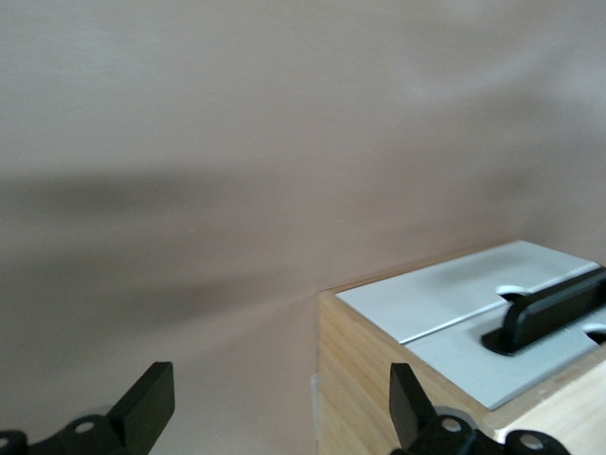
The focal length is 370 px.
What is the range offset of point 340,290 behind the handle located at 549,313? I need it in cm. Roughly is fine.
Around 11 centimeters deeper.
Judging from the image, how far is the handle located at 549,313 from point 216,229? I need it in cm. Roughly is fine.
Looks like 28 centimeters.
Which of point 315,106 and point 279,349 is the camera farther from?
Probably point 279,349.
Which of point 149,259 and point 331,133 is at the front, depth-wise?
Should be point 149,259.
